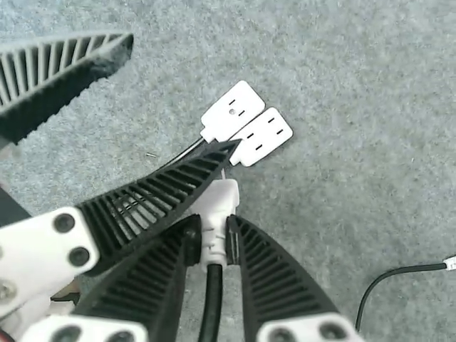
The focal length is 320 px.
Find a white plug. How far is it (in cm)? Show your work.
Location: (268, 131)
Opposite edges: (245, 126), (267, 154)
Size in the image = √((267 - 245)² + (154 - 126)²) = 36 px
Actual size ≈ 3.0 cm
Depth = focal length · actual size / size in the image = 320 · 3.0 / 36 = 26.7 cm
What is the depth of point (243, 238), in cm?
11.9
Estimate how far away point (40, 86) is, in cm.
11.3
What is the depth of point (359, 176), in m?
0.30
